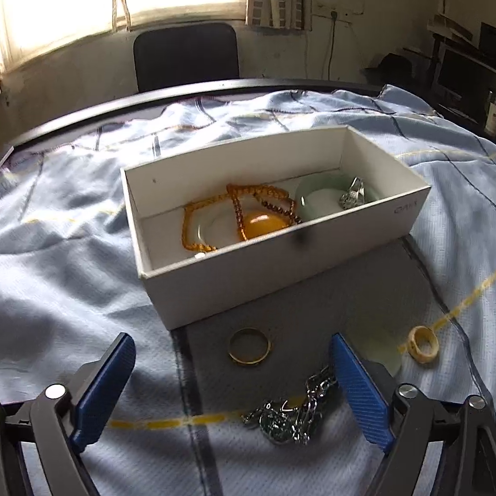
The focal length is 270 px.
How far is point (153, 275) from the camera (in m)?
0.102
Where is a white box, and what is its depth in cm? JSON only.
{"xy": [188, 288], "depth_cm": 11.6}
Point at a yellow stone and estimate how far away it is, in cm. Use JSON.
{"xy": [257, 222], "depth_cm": 16.5}
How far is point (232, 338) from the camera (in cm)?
13.2
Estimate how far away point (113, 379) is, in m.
0.087
